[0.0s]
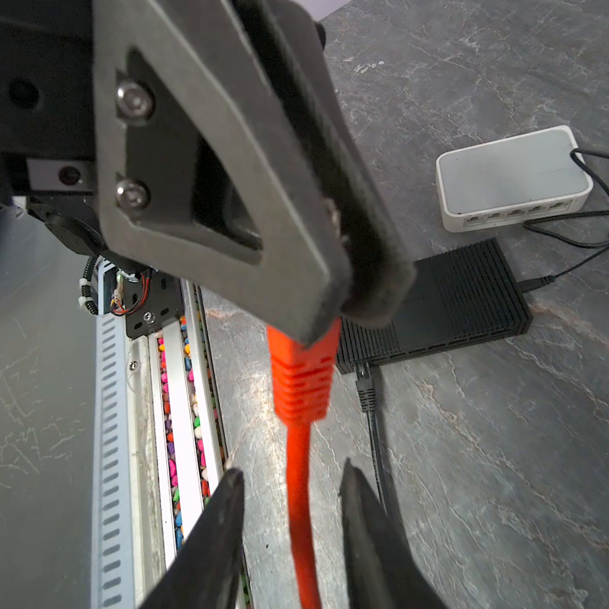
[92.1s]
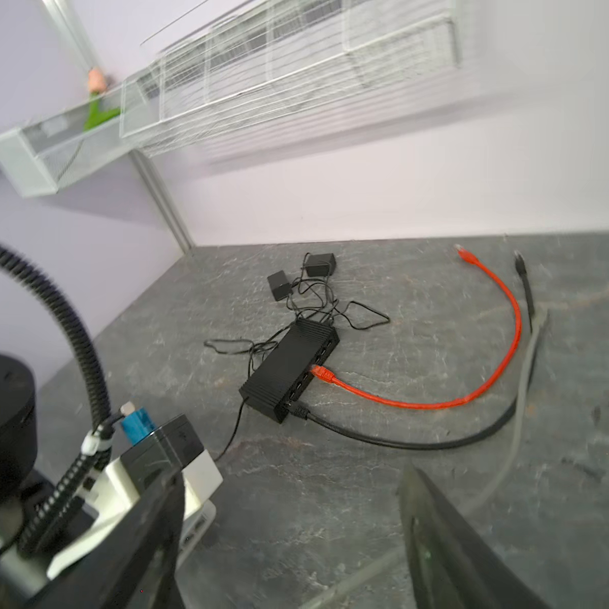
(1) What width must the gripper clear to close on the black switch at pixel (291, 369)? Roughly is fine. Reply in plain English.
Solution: The real-world width of the black switch at pixel (291, 369) is close to 7 cm.
